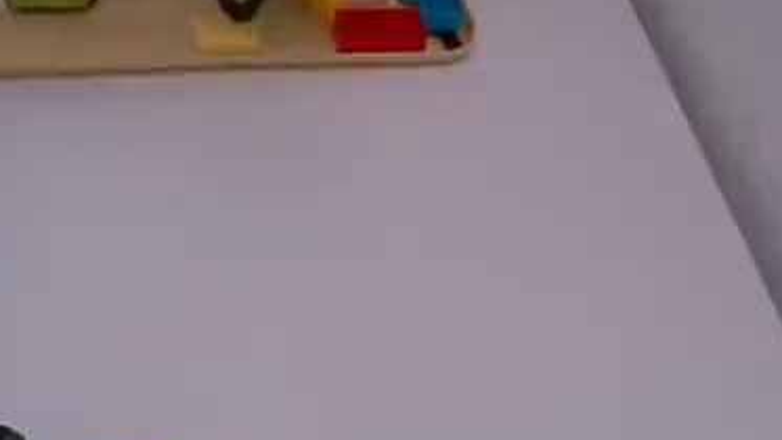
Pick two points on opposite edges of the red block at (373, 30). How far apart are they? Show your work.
Physical span ≈ 6.7 cm
Edges: (334, 30), (424, 30)
Span in the image = 424 - 334 = 90 px
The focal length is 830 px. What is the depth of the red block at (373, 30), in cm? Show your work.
Distance = focal length · physical span / span in the image = 830 · 6.7 / 90 = 61.8 cm
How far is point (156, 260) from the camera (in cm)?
48.6
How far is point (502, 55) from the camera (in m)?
0.642
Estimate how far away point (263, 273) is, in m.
0.493
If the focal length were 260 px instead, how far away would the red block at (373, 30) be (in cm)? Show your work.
Distance = focal length · physical span / span in the image = 260 · 6.7 / 90 = 19.4 cm
